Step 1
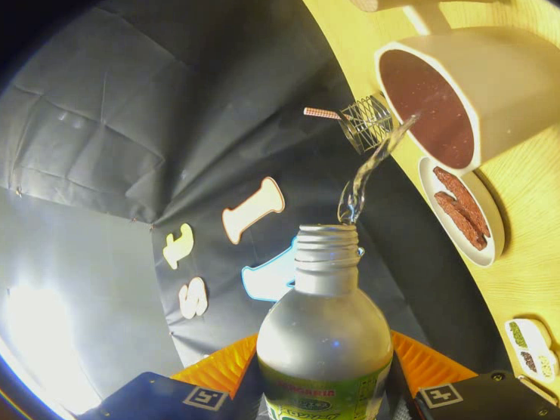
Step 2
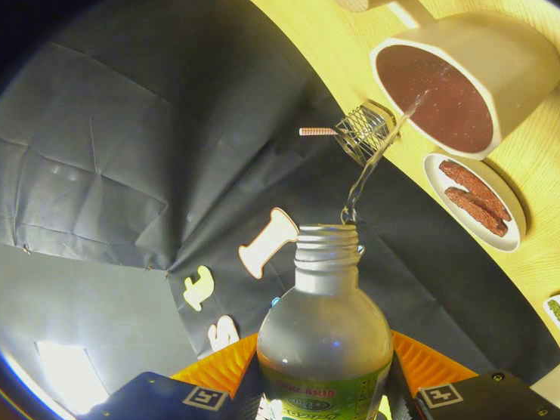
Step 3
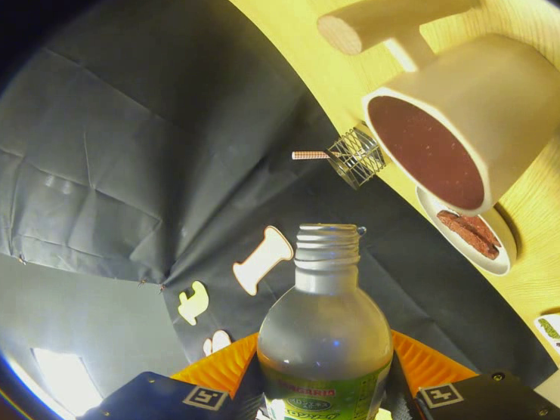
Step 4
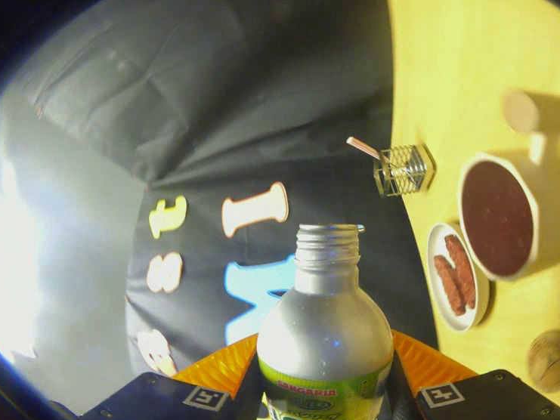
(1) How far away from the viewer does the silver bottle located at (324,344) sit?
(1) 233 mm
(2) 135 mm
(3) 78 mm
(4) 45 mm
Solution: 3
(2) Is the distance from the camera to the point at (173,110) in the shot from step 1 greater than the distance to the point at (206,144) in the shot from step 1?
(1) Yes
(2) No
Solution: 2
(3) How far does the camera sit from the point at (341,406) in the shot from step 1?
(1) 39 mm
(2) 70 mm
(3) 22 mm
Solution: 2
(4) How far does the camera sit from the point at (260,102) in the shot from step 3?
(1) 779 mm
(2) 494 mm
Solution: 1
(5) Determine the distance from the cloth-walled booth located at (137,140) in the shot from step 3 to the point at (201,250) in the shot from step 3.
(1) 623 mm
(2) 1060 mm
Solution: 1
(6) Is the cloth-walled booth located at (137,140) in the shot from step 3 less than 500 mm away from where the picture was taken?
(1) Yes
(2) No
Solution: 2
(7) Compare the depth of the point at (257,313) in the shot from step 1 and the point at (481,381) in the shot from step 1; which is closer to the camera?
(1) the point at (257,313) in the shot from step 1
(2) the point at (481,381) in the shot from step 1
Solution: 2
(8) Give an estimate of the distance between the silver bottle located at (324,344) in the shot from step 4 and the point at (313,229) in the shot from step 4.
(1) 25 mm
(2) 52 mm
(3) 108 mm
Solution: 2
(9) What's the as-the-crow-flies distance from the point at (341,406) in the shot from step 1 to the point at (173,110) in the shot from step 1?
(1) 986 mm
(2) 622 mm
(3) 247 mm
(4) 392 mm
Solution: 1
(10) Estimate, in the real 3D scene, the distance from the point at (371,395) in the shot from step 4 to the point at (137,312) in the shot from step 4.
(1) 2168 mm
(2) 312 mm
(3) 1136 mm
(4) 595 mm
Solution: 3
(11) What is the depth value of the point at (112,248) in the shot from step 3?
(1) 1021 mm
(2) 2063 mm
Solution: 1
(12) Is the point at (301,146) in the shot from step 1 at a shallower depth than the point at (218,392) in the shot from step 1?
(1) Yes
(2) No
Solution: 2
